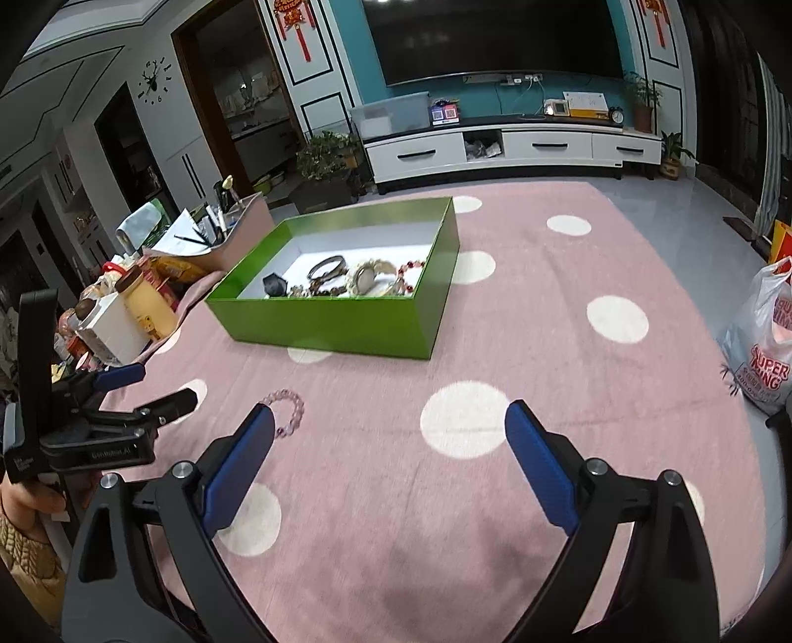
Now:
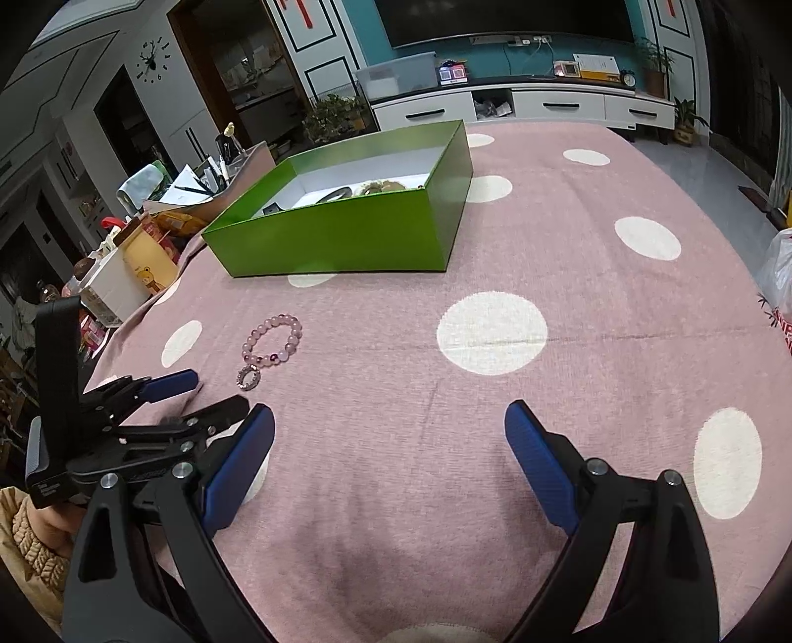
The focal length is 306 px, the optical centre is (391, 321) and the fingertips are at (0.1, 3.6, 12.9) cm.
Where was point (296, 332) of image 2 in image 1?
[299, 409]
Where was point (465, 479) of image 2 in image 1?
[440, 539]
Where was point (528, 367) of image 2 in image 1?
[494, 452]
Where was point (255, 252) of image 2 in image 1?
[256, 323]
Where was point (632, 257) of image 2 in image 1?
[599, 343]
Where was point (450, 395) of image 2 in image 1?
[429, 474]
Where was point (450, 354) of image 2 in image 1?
[430, 439]
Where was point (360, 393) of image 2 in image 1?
[356, 468]
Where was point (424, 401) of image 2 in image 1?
[409, 478]
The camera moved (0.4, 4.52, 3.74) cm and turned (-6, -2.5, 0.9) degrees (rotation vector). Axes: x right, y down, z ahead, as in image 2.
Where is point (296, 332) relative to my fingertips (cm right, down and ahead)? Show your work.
Match in image 1: (299, 409)
Lens distortion: too large to triangulate
Depth ≈ 23.6 cm
Right of the camera ≈ -7.6 cm
Down from the camera ≈ 1.0 cm
From the fingertips = (right, down, depth) − fingertips = (-7.6, 1.0, 23.6) − (0.1, 3.6, 12.9) = (-7.7, -2.6, 10.7) cm
Would the fingertips close on that exact spot? no
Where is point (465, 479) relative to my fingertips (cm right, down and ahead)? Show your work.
Match in image 1: (440, 539)
Lens distortion: too large to triangulate
Depth ≈ 13.5 cm
Right of the camera ≈ 3.7 cm
Down from the camera ≈ 7.9 cm
From the fingertips = (right, down, depth) − fingertips = (3.7, 7.9, 13.5) − (0.1, 3.6, 12.9) = (3.6, 4.3, 0.6) cm
Would the fingertips close on that exact spot? no
